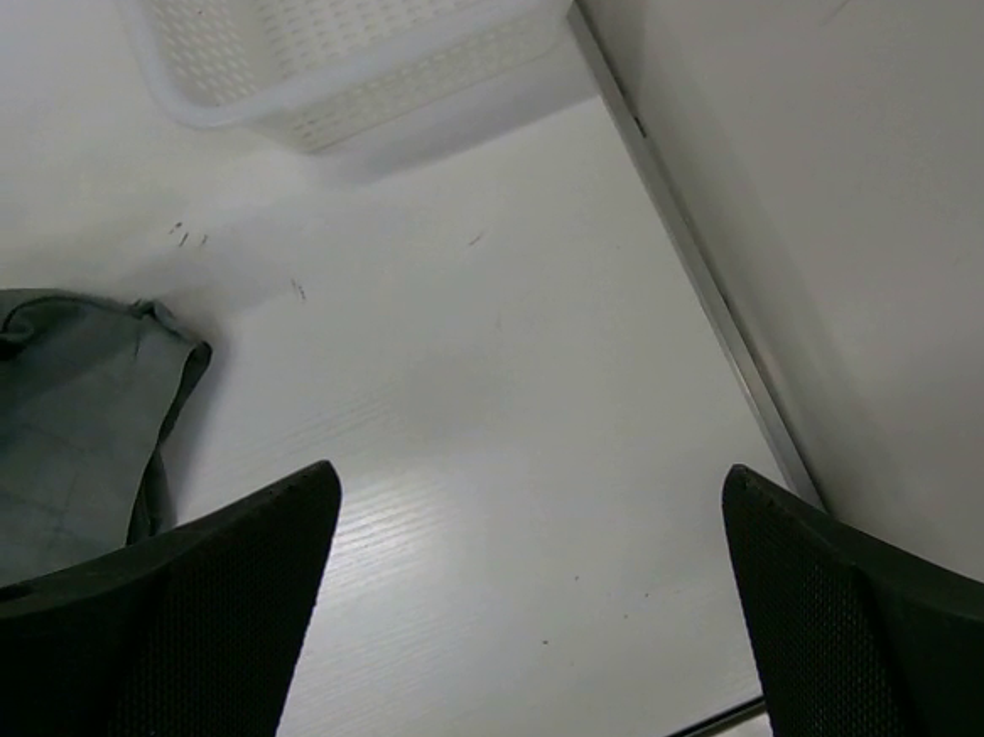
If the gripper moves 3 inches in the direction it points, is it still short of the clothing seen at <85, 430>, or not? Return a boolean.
True
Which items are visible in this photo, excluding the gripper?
A white plastic basket and a dark grey-green piece of fabric are visible on a white surface.
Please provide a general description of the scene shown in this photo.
The photo shows a mostly bare white surface with a few dark marks on it, bordered on the right by a raised pale panel. A white perforated plastic basket stands at the top, and a dark grey-green piece of fabric lies at the left edge. Two black gripper fingers extend into view from the lower corners.
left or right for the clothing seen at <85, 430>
Left.
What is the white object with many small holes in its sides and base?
It is a plastic basket.
